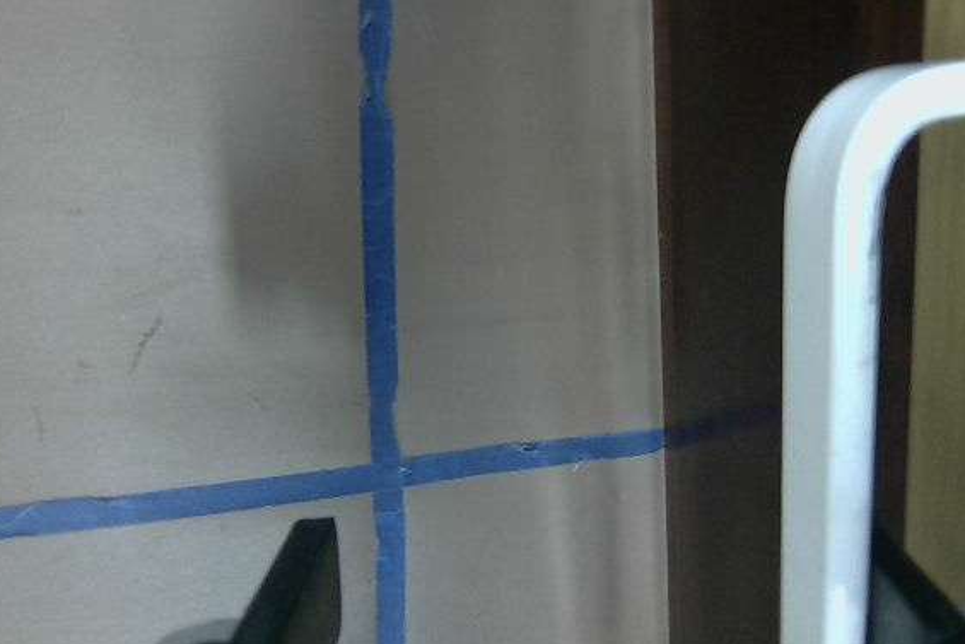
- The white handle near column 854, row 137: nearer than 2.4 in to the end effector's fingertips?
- No
